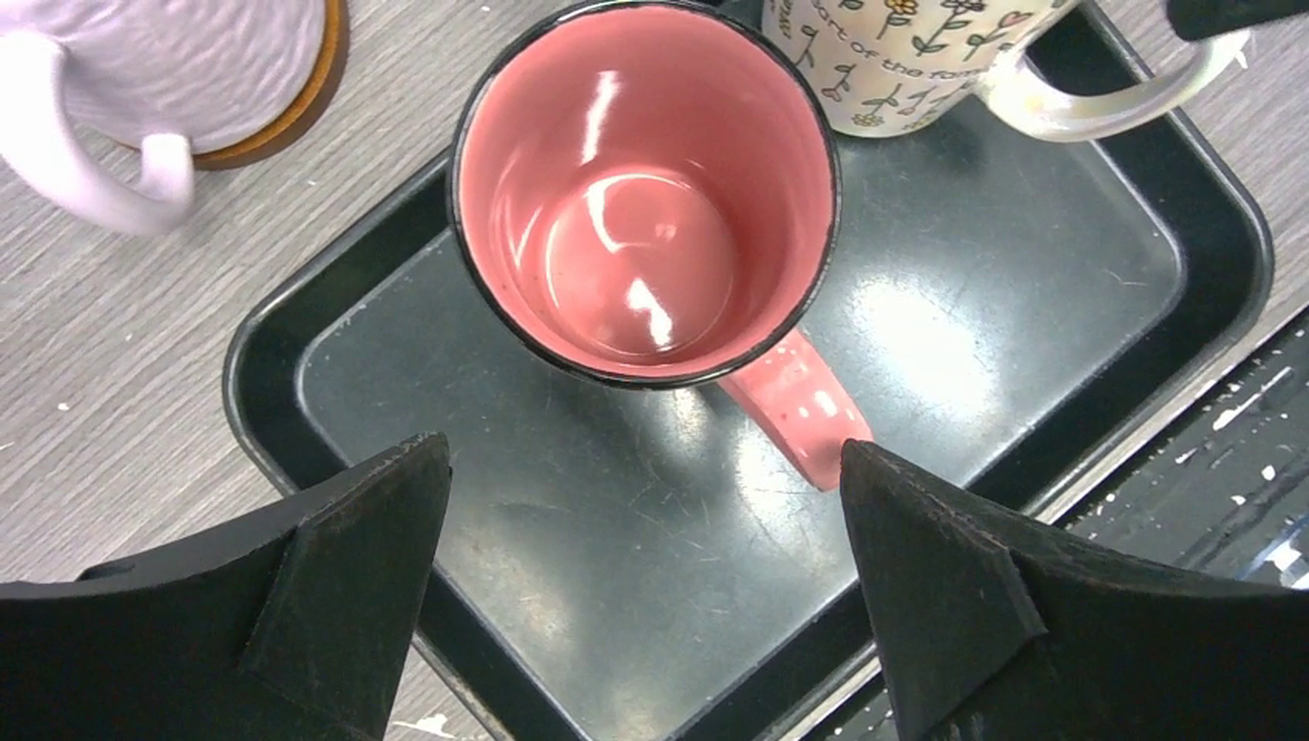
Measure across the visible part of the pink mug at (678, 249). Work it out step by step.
Real size ≈ 8.2 cm
Opposite edges: (615, 385), (772, 47)
Apparent size = sqrt((772 - 615)^2 + (385 - 47)^2) = 373 px
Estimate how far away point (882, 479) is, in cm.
12.4
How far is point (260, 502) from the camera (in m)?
0.257
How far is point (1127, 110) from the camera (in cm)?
19.1
